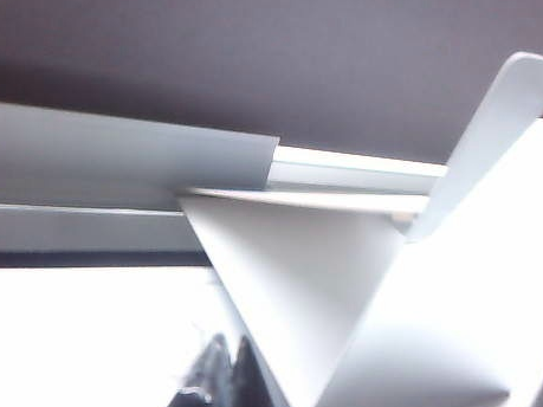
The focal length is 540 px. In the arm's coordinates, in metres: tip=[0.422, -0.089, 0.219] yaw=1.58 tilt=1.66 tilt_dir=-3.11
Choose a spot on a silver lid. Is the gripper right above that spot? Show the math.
Silver lid: at (485, 153)
Going straight down, the gripper lands: below the image
Gap right in the image ≈ 0.086 m
Gap up in the image ≈ 0.116 m
Image right, in the arm's axes = (cos(yaw), sin(yaw)) = (cos(1.58), sin(1.58)) = (-0.009, 1.000)
Image up, in the arm's axes = (-sin(yaw), cos(yaw)) = (-1.000, -0.009)
Move = gap right * image right + gap up * image up = 0.086 * (-0.009, 1.000) + 0.116 * (-1.000, -0.009) = (-0.117, 0.085) m
Target = tip + move = (0.422, -0.089) + (-0.117, 0.085) = (0.305, -0.004) m
Length of the move = sqrt((-0.117)^2 + 0.085^2) = 0.145 m
Lined up (within 0.02 m)? 0.145 >= 0.02, so no
